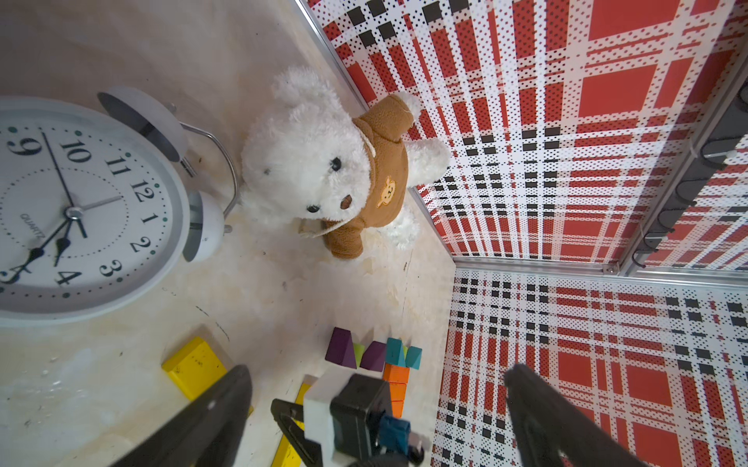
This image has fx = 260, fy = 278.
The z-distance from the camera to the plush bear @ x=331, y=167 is twenty-four centimetres.
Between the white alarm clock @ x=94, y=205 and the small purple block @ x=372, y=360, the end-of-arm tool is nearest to the white alarm clock.
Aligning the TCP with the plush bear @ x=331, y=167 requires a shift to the left.
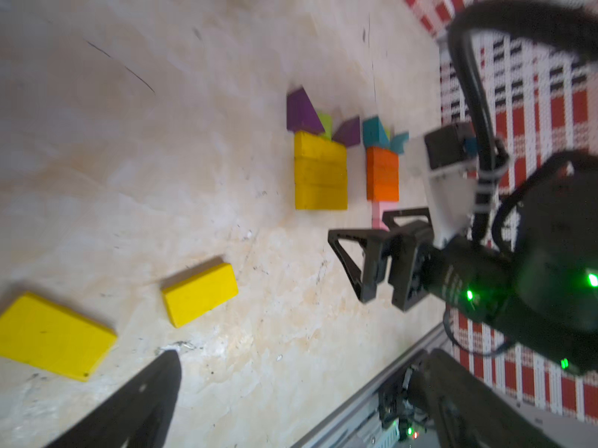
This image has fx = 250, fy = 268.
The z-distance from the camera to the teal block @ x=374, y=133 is forty-one centimetres.
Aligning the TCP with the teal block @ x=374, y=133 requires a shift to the right.
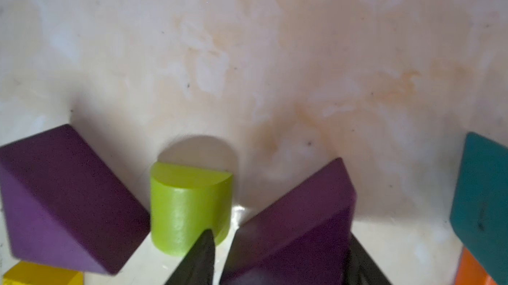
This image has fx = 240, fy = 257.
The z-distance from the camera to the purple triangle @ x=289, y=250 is eight centimetres.
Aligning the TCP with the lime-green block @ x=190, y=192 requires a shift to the left.
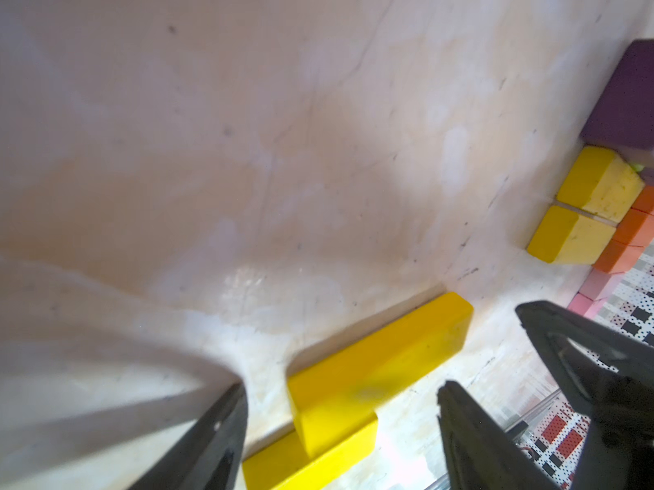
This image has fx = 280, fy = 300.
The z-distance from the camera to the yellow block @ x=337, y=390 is nine centimetres.
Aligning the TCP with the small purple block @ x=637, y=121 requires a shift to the right.
